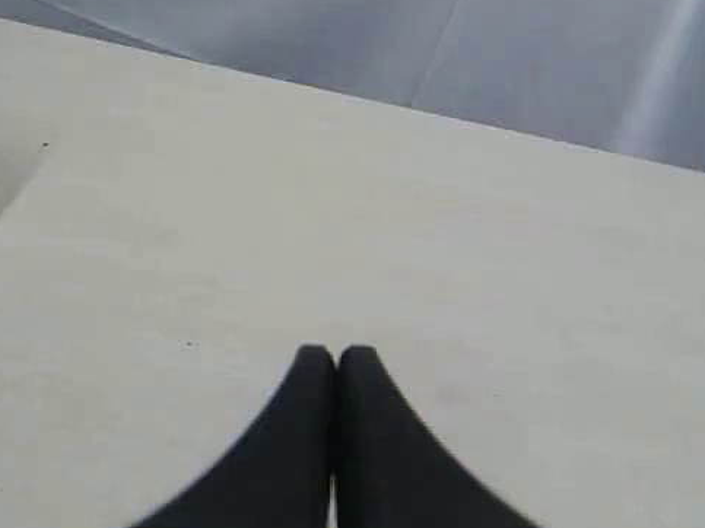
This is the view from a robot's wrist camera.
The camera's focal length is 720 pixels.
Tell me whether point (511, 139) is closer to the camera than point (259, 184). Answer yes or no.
no
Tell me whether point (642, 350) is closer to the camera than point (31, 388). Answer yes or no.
no
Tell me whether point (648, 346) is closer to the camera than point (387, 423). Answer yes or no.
no
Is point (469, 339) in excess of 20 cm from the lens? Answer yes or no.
yes
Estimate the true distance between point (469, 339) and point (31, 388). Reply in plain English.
Around 24.2 cm, point to point.
